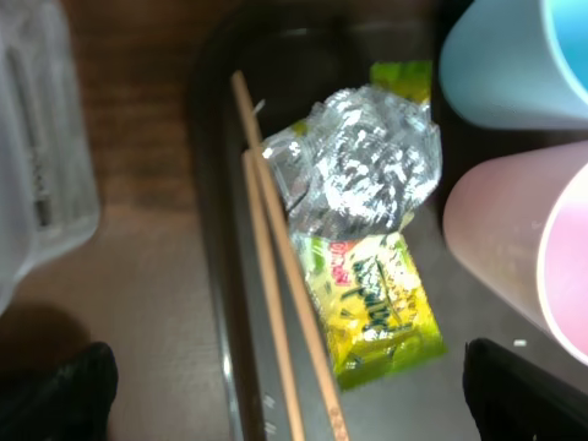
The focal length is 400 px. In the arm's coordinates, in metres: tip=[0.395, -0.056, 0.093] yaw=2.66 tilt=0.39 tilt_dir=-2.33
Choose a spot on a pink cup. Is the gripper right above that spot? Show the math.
Pink cup: pixel (587, 227)
Where the gripper would land: (265, 276)
Offset right in the image: about 0.124 m
Offset up in the image: about 0.028 m
Image right, in the arm's axes = (cos(yaw), sin(yaw)) = (cos(2.66), sin(2.66)) = (-0.886, 0.463)
Image up, in the arm's axes = (-sin(yaw), cos(yaw)) = (-0.463, -0.886)
Move = offset right * image right + offset up * image up = 0.124 * (-0.886, 0.463) + 0.028 * (-0.463, -0.886) = (-0.123, 0.033) m
Target = tip + move = (0.395, -0.056) + (-0.123, 0.033) = (0.272, -0.023) m
Distance to move = sqrt((-0.123)^2 + 0.033^2) = 0.127 m
Lined up (within 0.02 m)? 0.127 >= 0.02, so no
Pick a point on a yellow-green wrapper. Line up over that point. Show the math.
Yellow-green wrapper: pixel (382, 337)
Where the gripper would land: (265, 276)
Offset right in the image: about 0.056 m
Offset up in the image: about -0.029 m
Image right, in the arm's axes = (cos(yaw), sin(yaw)) = (cos(2.66), sin(2.66)) = (-0.886, 0.463)
Image up, in the arm's axes = (-sin(yaw), cos(yaw)) = (-0.463, -0.886)
Move = offset right * image right + offset up * image up = 0.056 * (-0.886, 0.463) + (-0.029) * (-0.463, -0.886) = (-0.036, 0.052) m
Target = tip + move = (0.395, -0.056) + (-0.036, 0.052) = (0.359, -0.004) m
Distance to move = sqrt((-0.036)^2 + 0.052^2) = 0.063 m
Lined up already (within 0.02 m)? 0.063 >= 0.02, so no
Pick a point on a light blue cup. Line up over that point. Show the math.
Light blue cup: pixel (554, 63)
Where the gripper would land: (265, 276)
Offset right in the image: about 0.076 m
Offset up in the image: about 0.077 m
Image right, in the arm's axes = (cos(yaw), sin(yaw)) = (cos(2.66), sin(2.66)) = (-0.886, 0.463)
Image up, in the arm's axes = (-sin(yaw), cos(yaw)) = (-0.463, -0.886)
Move = offset right * image right + offset up * image up = 0.076 * (-0.886, 0.463) + 0.077 * (-0.463, -0.886) = (-0.103, -0.033) m
Target = tip + move = (0.395, -0.056) + (-0.103, -0.033) = (0.292, -0.089) m
Distance to move = sqrt((-0.103)^2 + (-0.033)^2) = 0.108 m
Lined up already (within 0.02 m)? 0.108 >= 0.02, so no
